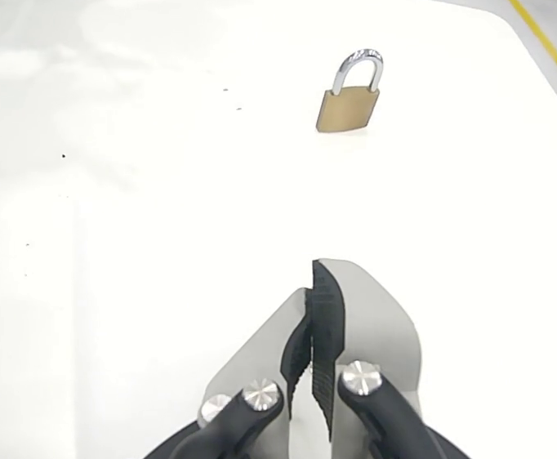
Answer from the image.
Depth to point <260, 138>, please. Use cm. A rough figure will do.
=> Approximately 31 centimetres.
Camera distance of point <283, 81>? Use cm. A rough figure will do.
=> About 35 centimetres from the camera.
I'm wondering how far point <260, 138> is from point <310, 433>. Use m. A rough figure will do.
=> It comes to 0.21 metres.
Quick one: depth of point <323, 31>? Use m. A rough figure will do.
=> 0.41 metres from the camera.
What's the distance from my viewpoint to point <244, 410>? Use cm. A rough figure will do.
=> Looks like 8 centimetres.
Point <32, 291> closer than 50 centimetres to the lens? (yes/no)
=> Yes
